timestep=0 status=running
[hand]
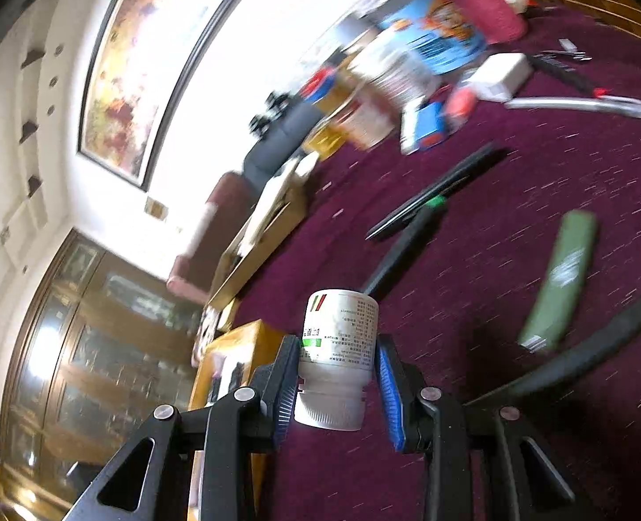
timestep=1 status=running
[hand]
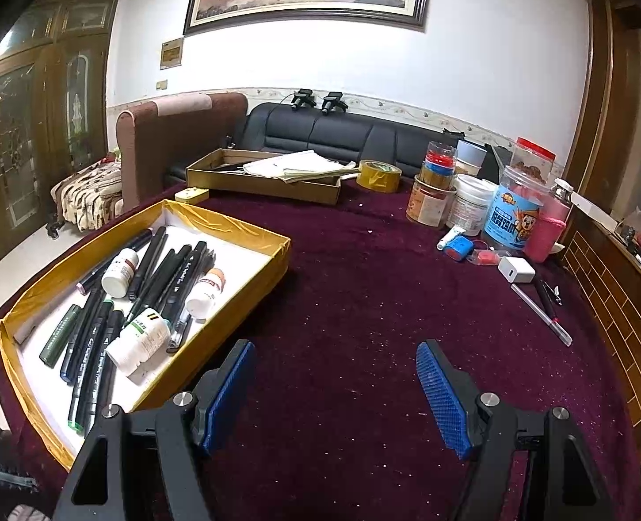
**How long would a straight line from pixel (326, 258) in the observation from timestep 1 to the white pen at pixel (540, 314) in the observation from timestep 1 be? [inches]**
13.0

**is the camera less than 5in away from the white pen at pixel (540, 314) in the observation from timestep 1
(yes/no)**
no

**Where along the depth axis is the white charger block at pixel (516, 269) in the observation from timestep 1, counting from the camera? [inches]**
13.9

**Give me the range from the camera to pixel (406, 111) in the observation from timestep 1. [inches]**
56.3

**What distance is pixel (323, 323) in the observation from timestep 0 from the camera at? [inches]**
4.1

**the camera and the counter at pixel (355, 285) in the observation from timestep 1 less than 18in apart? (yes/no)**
yes

